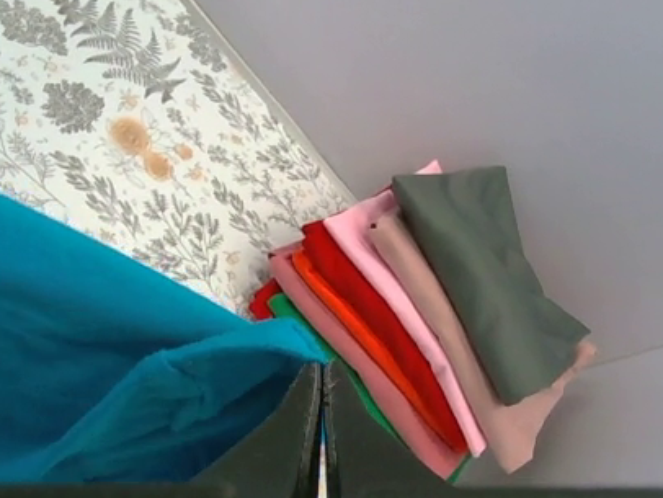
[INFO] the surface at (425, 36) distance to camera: 66.7 centimeters
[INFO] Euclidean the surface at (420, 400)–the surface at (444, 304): 9.6 centimeters
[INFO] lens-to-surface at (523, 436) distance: 55.8 centimeters
